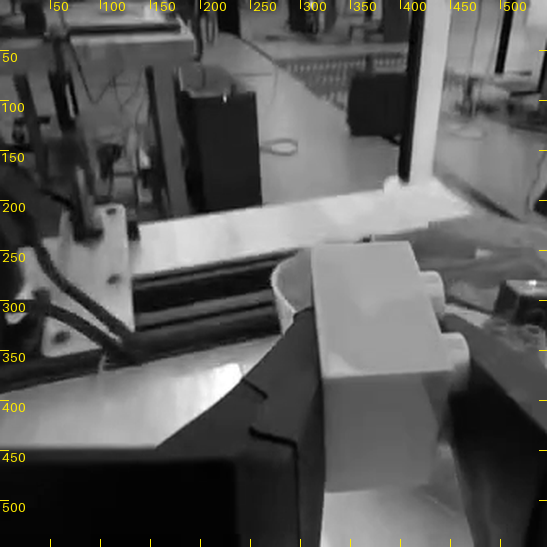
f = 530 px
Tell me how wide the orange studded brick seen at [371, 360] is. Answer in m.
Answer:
0.024
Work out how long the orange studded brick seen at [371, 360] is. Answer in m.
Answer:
0.045
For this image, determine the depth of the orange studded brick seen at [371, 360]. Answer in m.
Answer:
0.080
